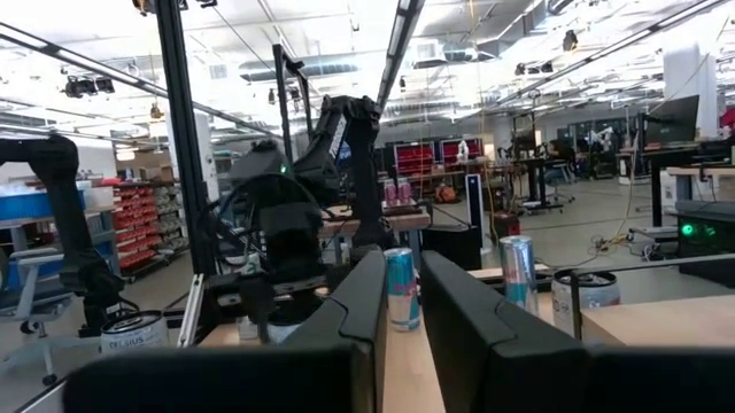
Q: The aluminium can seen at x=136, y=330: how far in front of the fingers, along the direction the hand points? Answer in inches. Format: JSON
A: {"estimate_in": 7.4}
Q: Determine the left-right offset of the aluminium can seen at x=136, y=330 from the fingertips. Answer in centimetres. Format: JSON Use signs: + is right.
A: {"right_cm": -22.7}
